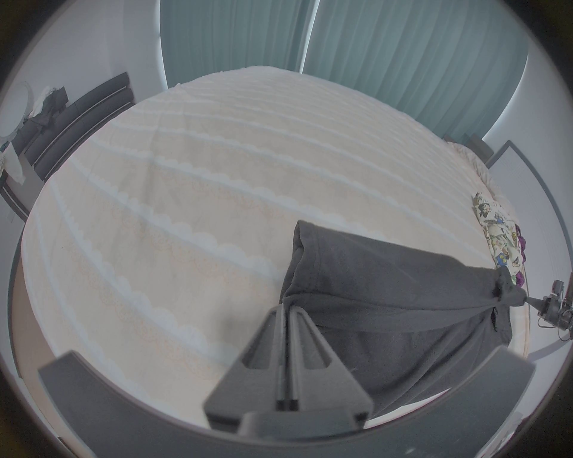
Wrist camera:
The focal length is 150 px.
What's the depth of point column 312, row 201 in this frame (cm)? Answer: About 18.1 cm
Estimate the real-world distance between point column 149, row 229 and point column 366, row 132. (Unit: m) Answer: About 0.469 m
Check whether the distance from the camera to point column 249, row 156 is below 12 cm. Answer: Nope
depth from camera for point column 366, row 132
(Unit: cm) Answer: About 32.8 cm
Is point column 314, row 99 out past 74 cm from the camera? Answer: Nope
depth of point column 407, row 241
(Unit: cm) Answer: About 17.6 cm
